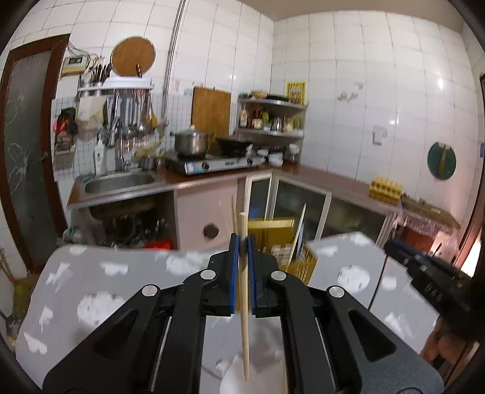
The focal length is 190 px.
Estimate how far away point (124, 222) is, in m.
1.153
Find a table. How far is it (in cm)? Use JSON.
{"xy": [121, 288], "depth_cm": 30.5}
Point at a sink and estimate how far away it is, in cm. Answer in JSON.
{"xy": [118, 181], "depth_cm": 95.6}
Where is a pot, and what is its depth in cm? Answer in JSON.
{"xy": [191, 142], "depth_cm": 120.2}
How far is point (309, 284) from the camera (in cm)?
38.8
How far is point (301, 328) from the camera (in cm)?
4.8
